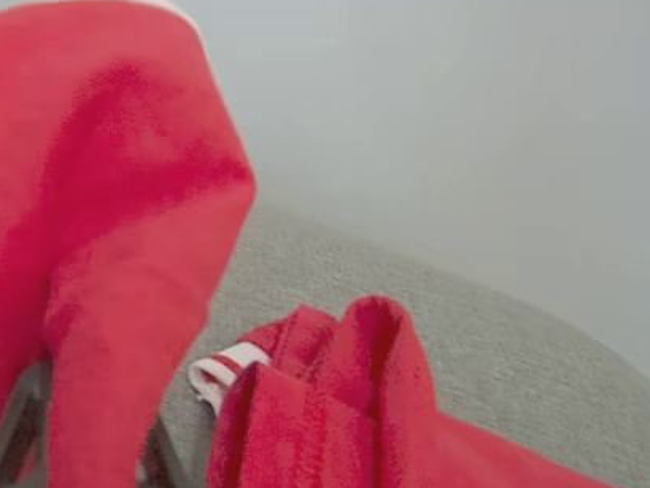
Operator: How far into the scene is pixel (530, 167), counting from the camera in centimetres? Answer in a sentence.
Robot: Measured from the camera, pixel (530, 167) is 45.6 cm away.
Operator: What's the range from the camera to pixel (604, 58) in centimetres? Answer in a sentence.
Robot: The image puts pixel (604, 58) at a depth of 41.8 cm.
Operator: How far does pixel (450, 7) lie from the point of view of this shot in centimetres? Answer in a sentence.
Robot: From the viewpoint of this photo, pixel (450, 7) is 39.5 cm away.
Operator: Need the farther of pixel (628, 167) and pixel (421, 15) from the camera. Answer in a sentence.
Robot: Of pixel (628, 167) and pixel (421, 15), the more remote from the camera is pixel (628, 167).
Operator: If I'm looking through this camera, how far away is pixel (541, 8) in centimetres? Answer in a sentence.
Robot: The depth of pixel (541, 8) is 39.9 cm.
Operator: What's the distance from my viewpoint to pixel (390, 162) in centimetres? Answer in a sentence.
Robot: The z-distance from the camera to pixel (390, 162) is 45.0 cm.
